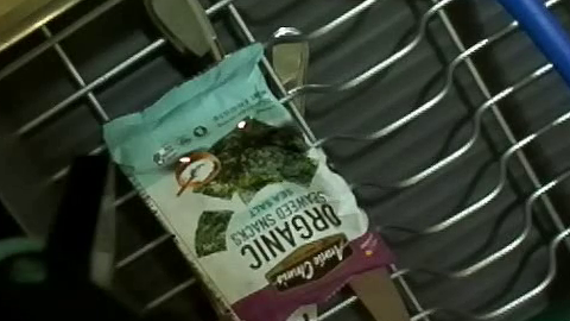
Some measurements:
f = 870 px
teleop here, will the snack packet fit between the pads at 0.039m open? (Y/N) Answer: N
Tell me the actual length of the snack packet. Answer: 0.129m
